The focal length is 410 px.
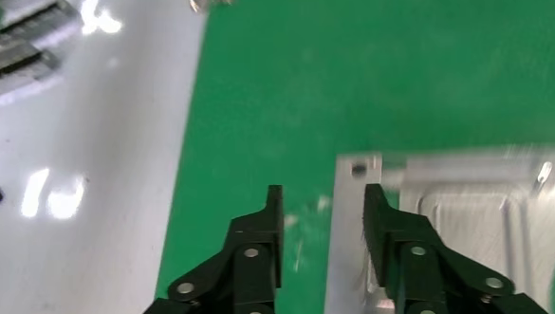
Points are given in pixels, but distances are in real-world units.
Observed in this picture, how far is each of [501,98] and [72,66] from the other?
525mm

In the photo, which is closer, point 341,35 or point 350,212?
point 350,212

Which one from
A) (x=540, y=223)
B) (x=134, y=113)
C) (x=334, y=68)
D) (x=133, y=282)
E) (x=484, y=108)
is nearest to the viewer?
(x=540, y=223)

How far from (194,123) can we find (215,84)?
0.107ft

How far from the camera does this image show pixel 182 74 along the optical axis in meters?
0.48

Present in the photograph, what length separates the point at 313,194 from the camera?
23.9 centimetres

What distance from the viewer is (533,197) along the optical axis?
19.2cm

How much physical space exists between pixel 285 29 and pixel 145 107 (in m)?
0.24

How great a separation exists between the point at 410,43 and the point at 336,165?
93 mm

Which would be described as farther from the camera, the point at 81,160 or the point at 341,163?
the point at 81,160

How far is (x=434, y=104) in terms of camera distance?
0.24 m

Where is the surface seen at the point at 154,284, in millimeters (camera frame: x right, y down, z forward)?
(-116, 121, 388)

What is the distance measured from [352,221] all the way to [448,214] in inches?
1.92

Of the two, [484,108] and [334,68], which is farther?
[334,68]

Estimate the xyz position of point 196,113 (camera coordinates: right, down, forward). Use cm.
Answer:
(-5.6, -3.0, 29.7)

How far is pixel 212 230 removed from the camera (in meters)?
0.25

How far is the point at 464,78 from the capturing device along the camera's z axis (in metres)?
0.24

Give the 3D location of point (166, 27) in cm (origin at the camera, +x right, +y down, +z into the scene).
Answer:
(-13.6, -16.0, 52.9)

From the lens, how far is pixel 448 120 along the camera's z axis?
0.23m

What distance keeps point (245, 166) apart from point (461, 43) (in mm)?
152

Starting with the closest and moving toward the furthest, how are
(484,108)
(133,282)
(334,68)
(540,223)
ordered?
(540,223) < (484,108) < (334,68) < (133,282)

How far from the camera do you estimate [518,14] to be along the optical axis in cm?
24.2

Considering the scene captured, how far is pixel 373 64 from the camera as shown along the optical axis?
0.26 meters
